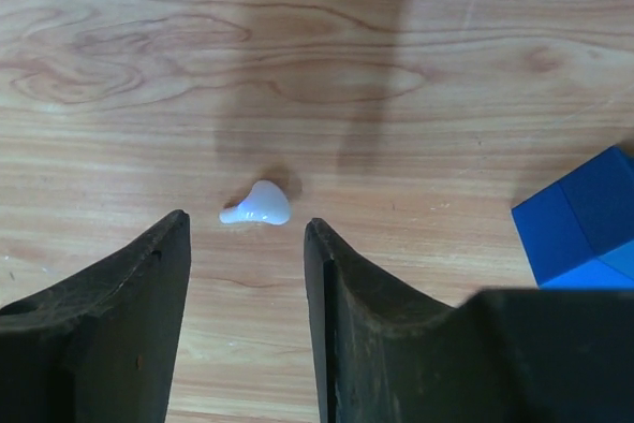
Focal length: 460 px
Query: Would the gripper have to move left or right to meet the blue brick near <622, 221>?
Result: The blue brick near <622, 221>? right.
